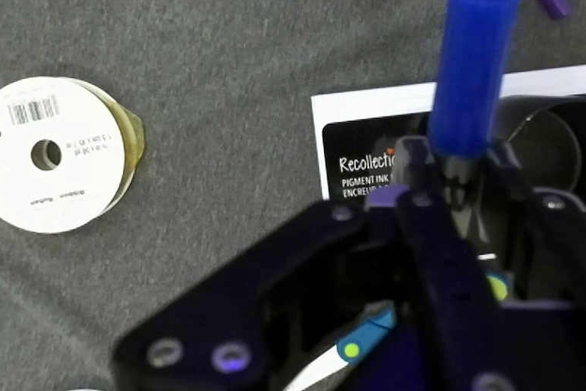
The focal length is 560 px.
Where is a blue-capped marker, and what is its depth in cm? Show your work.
Position in the image: (472, 67)
Edge pixels: (439, 61), (503, 72)
Apparent span = √((503 − 439)² + (72 − 61)²) = 65 px
Real span ≈ 1.7 cm
Depth = focal length × real span ÷ apparent span = 560 × 1.7 ÷ 65 = 14.6 cm
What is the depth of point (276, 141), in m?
0.382
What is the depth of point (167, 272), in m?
0.383
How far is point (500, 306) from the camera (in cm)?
8.9
